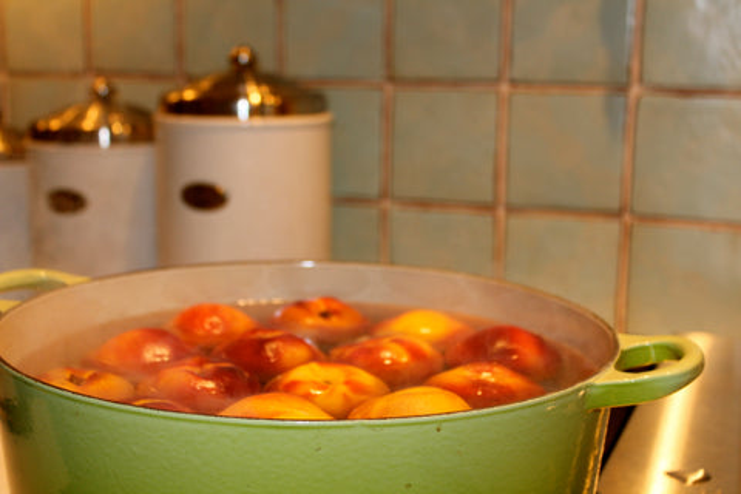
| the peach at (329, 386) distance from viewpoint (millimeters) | 721 |
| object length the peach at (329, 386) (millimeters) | 65 |
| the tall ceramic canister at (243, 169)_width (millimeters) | 155 |
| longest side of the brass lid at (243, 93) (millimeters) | 141 |
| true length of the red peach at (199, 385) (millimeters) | 65 |
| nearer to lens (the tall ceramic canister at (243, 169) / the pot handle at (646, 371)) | pot handle |
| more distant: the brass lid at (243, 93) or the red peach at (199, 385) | brass lid |
